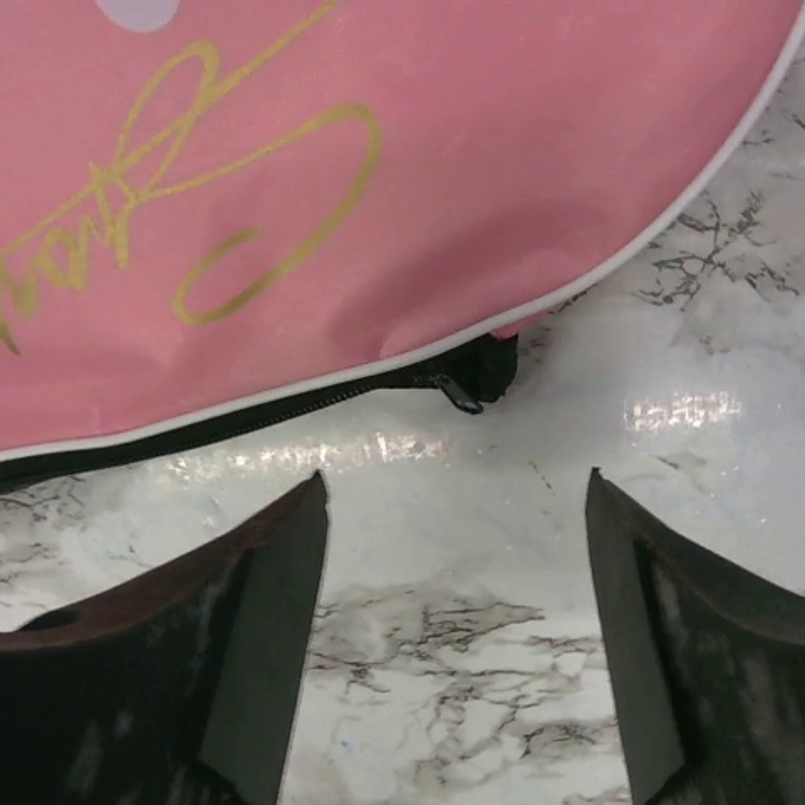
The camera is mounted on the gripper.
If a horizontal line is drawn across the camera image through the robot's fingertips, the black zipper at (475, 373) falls above it.
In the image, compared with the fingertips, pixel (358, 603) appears lower.
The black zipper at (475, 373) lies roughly 0.041 meters from the fingertips.
